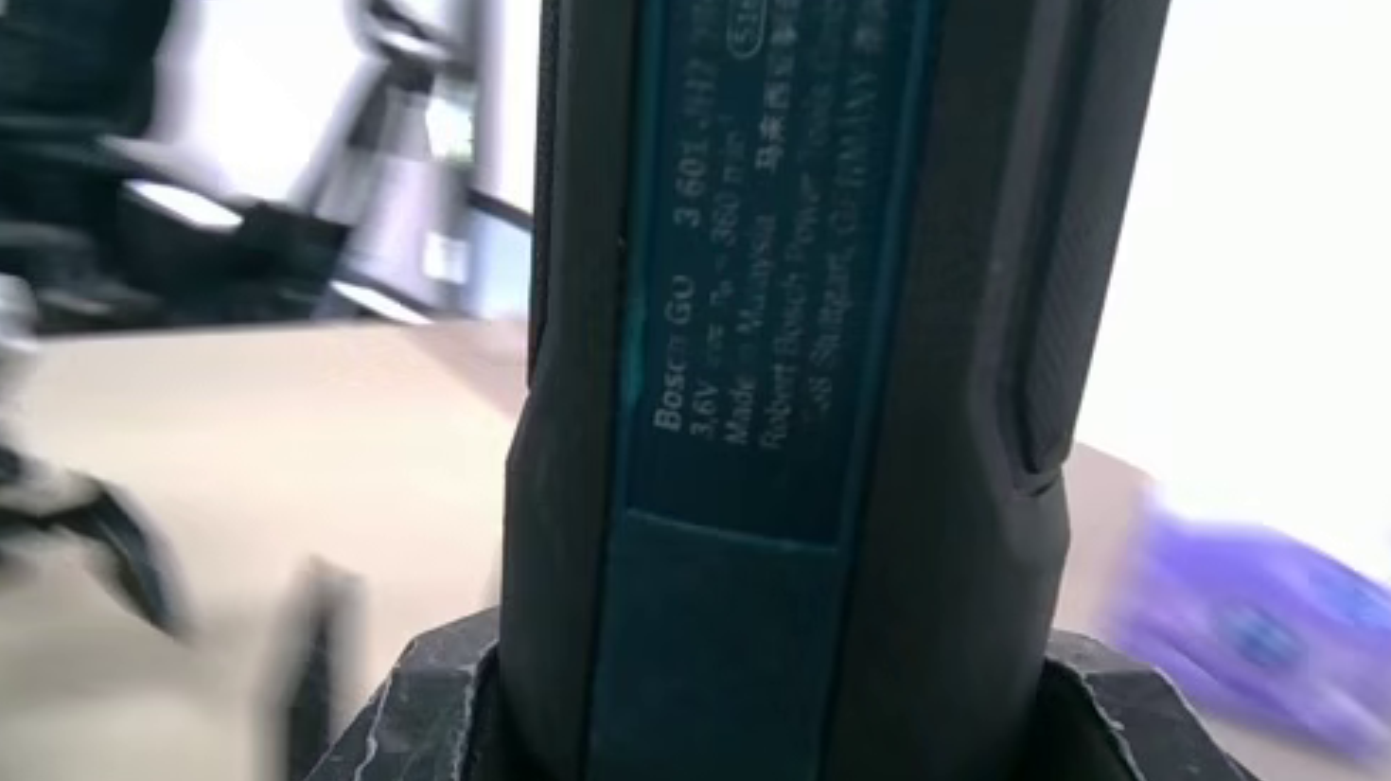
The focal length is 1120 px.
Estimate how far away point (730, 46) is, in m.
0.057
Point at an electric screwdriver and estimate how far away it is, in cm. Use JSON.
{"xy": [847, 72], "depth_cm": 5.6}
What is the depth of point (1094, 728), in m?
0.073
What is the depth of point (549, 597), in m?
0.069
